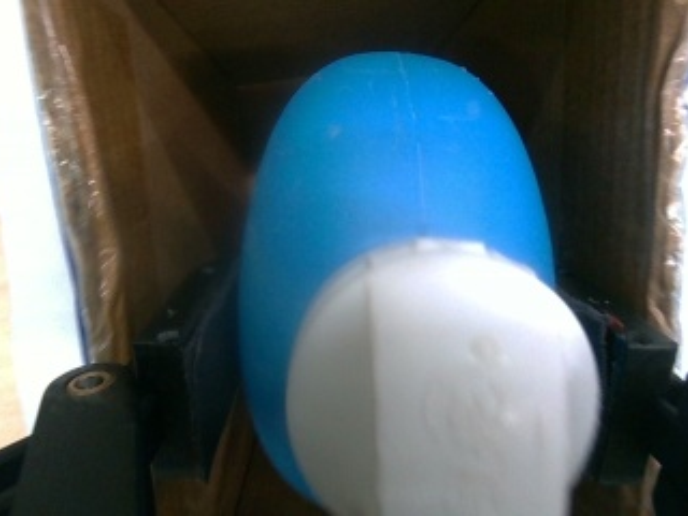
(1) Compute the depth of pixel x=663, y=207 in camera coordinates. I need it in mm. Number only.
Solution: 75
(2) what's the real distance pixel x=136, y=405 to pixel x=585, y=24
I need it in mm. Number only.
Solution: 102
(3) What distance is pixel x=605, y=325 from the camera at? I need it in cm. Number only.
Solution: 7.1
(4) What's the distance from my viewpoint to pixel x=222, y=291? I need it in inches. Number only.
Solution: 3.2
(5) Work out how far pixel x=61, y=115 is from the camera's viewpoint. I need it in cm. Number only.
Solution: 7.1
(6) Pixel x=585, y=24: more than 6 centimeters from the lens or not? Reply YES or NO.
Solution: YES
